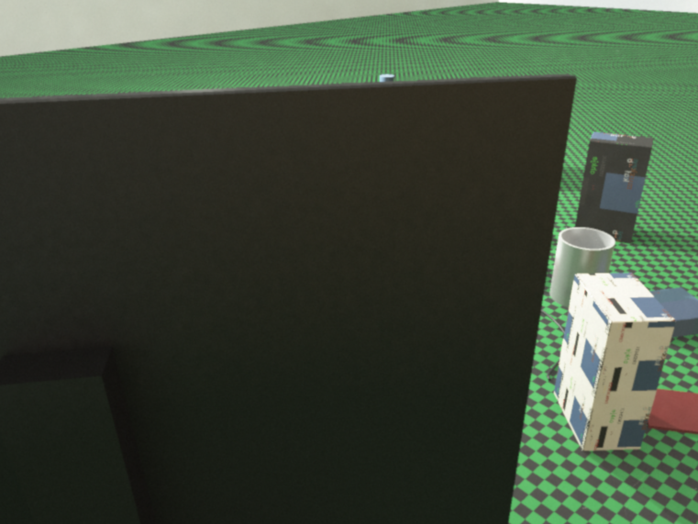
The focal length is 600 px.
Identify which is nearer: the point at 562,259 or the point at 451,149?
the point at 451,149

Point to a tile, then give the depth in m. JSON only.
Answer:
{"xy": [680, 413], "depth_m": 0.658}

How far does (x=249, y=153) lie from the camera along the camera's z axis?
27.9 cm

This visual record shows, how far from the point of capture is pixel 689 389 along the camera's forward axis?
0.699m

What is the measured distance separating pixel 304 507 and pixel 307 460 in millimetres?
41

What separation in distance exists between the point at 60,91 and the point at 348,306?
7.708 ft

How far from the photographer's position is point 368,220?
303 mm

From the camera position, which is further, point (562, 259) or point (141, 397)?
point (562, 259)

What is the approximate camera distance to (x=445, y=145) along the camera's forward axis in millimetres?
290

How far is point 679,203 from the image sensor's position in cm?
119.9

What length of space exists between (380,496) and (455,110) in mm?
255

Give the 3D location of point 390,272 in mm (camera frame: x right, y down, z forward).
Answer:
(22, 5, 318)

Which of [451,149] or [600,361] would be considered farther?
[600,361]

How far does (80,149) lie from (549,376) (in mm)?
613

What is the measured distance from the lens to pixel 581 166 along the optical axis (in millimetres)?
1409

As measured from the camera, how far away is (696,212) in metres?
1.157

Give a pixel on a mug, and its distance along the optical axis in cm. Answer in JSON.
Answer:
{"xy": [579, 259], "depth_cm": 82.4}

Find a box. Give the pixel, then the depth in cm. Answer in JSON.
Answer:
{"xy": [614, 183], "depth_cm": 101.0}

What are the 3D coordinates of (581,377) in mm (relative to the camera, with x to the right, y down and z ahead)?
(239, 119, 615)

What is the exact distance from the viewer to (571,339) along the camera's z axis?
637mm
